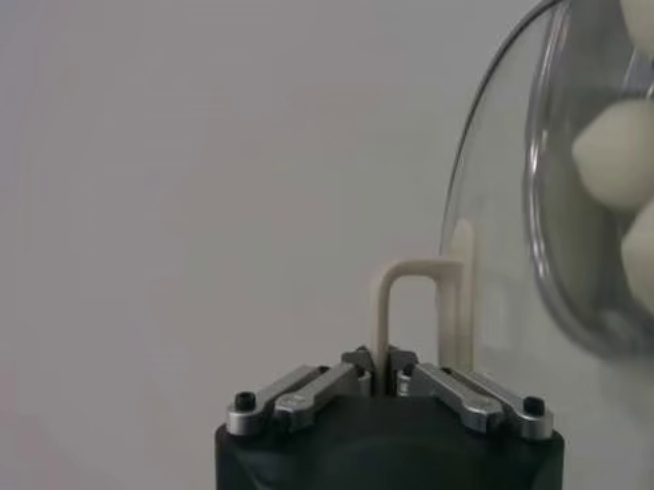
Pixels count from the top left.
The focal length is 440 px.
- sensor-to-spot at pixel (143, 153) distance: 550 mm
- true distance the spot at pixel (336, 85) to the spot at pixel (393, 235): 191 mm
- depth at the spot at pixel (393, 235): 531 mm
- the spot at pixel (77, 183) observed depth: 556 mm
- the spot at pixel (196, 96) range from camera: 546 mm
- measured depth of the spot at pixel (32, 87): 560 mm
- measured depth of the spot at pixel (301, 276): 544 mm
